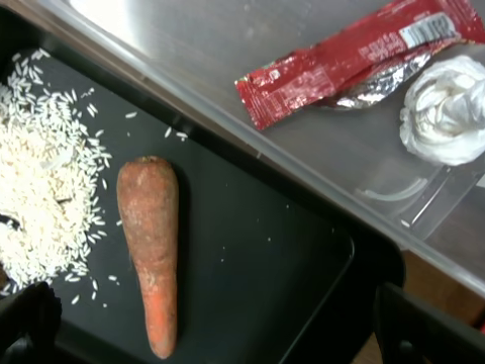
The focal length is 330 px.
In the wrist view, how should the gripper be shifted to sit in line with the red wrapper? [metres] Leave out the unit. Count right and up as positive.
[0.071, 0.054]

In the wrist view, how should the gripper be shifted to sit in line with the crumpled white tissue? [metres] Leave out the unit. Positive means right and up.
[0.118, 0.036]

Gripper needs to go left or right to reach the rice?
left

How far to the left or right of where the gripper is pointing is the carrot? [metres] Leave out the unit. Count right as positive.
-0.034

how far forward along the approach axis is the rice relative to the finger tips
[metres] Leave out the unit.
0.108

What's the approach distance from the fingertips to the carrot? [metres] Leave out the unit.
0.078

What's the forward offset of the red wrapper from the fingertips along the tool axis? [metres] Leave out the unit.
0.115

